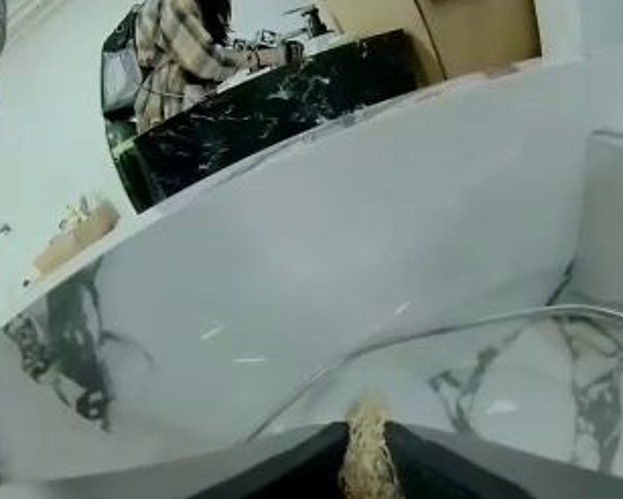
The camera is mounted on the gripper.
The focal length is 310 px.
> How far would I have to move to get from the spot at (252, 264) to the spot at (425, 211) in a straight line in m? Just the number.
0.074
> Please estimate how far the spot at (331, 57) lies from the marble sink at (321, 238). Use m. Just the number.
0.481
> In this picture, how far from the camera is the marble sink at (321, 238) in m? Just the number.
0.120
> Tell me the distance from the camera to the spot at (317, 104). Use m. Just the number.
0.511
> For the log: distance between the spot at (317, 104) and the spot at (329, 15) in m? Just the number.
0.460
